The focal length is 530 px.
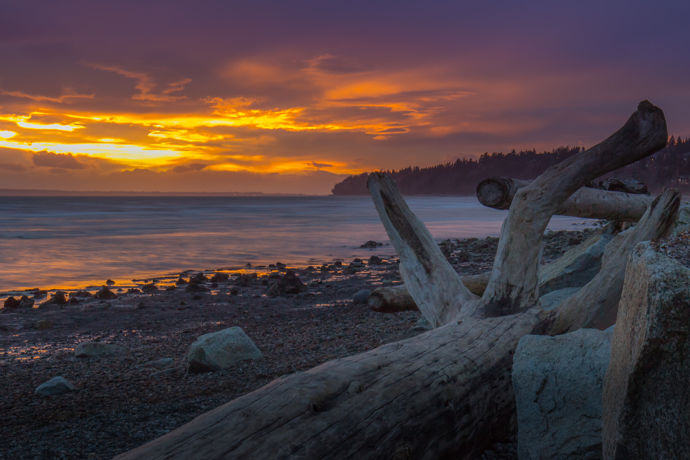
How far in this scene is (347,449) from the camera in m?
2.16

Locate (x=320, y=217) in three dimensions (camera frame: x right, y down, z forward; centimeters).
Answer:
(-257, -129, 5342)

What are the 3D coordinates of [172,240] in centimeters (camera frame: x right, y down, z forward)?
(-914, 54, 2759)

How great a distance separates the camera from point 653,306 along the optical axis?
6.58 ft

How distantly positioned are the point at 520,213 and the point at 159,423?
3.23 metres

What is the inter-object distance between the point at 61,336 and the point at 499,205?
6561 mm

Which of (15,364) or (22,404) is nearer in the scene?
(22,404)

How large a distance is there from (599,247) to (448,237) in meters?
21.9

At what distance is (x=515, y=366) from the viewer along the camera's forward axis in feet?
9.90

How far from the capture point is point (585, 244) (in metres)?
7.84

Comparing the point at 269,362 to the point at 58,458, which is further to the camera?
the point at 269,362

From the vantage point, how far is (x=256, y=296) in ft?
37.0

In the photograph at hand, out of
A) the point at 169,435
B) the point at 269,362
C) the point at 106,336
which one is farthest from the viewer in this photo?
the point at 106,336

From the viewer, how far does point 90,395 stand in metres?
4.56

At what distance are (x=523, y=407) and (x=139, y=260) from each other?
60.3ft

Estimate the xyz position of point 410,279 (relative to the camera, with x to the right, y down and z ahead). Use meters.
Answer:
(0.62, 0.48, 5.12)

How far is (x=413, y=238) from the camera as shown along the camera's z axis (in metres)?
5.09

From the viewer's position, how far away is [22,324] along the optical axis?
8601 millimetres

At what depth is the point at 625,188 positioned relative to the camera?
7142 millimetres

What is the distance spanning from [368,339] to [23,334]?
18.0 feet

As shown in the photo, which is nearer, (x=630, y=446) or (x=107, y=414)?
(x=630, y=446)

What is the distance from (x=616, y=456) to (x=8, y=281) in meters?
15.9

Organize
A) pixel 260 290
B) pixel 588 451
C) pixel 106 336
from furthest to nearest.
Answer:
pixel 260 290 > pixel 106 336 > pixel 588 451
